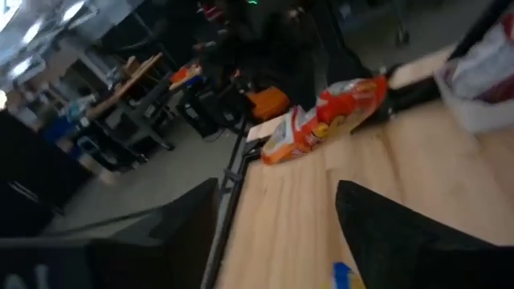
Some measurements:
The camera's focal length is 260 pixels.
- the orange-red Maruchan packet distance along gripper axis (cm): 16.2
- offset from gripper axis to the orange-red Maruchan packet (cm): right by 8.0 / up by 1.1
